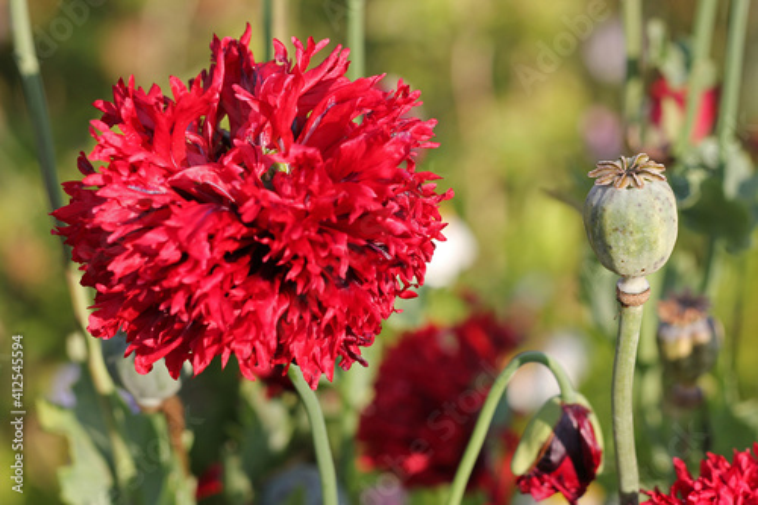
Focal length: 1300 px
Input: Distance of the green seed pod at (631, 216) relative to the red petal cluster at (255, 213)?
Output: 3.9in
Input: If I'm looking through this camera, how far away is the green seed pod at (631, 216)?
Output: 13.7in
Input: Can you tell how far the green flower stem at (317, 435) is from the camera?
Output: 15.2in
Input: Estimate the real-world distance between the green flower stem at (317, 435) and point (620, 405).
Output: 3.5in
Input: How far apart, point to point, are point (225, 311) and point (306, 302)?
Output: 1.0in
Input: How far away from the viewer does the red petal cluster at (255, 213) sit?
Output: 13.3in
